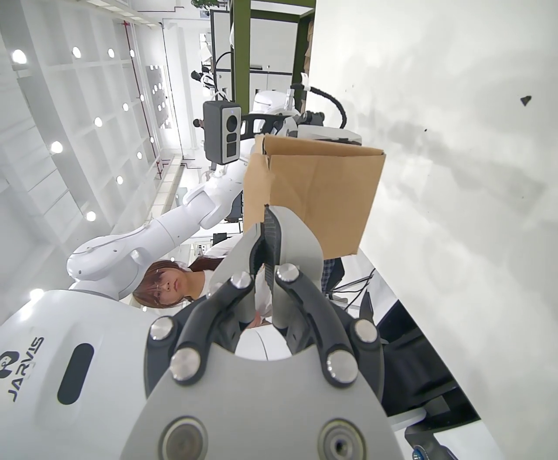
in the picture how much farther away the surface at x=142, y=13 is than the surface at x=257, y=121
Roughly 4.756 m.
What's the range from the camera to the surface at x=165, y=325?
0.069 m, roughly.
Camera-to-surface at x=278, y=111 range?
I'd estimate 0.308 m.
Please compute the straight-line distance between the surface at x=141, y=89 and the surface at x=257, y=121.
It's about 7.781 m.
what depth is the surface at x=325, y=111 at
0.464 m, roughly.
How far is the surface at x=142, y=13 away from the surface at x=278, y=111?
About 8.057 m apart.
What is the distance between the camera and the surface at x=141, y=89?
Looks like 5.894 m.
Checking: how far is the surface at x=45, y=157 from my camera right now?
About 3.464 m.
